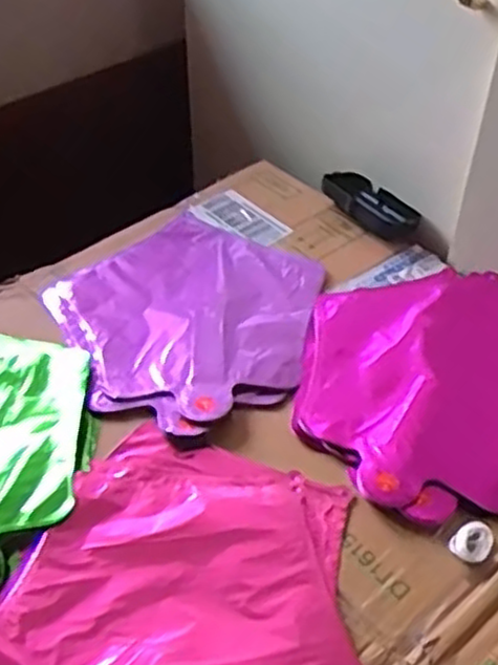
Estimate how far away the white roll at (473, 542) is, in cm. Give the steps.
Endpoints: (486, 524), (460, 559)
Actual span ≈ 2.9 cm
Apparent span = √((486 - 460)² + (559 - 524)²) = 44 px
Focal length ≈ 770 px
Distance = focal length · actual span / apparent span = 770 · 2.9 / 44 = 50.8 cm
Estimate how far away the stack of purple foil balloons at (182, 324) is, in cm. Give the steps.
Endpoints: (90, 378), (324, 275)
Actual span ≈ 22.8 cm
Apparent span = √((324 - 90)² + (378 - 275)²) = 256 px
Distance = focal length · actual span / apparent span = 770 · 22.8 / 256 = 68.6 cm
